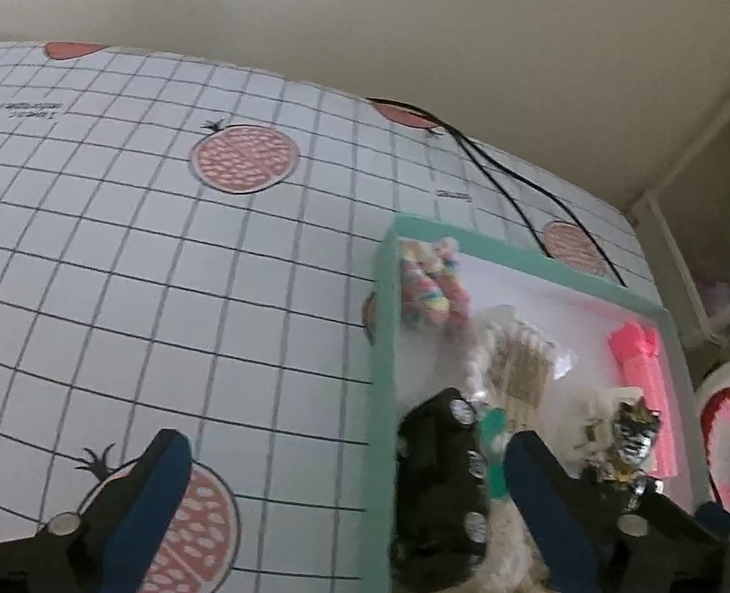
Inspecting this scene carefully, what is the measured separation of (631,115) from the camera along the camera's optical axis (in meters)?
0.398

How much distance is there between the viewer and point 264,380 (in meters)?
0.180

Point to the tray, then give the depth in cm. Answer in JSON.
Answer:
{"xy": [383, 327], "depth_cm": 19.6}

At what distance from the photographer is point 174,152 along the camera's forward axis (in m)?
0.231

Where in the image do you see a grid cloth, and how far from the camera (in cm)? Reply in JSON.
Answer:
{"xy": [64, 270], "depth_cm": 16.9}

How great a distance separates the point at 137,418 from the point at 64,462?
0.037m

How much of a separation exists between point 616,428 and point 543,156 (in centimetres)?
36.8

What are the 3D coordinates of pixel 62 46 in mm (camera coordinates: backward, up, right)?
(-253, 214, -247)

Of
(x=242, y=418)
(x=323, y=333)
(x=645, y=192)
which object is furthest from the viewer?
(x=645, y=192)

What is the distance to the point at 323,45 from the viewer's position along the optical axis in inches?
14.14

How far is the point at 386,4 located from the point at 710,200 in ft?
1.603

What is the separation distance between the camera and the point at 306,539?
15.0 cm

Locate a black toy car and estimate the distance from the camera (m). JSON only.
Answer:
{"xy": [440, 497], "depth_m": 0.139}

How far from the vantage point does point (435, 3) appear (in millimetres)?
323

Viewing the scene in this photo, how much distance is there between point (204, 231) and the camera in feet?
0.687

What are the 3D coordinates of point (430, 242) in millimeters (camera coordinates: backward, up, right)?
(-221, 28, 34)

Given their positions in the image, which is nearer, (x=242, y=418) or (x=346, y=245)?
(x=242, y=418)

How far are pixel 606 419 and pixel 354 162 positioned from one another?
0.216 meters

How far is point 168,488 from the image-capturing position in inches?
3.36

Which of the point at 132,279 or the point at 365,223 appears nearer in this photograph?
the point at 132,279
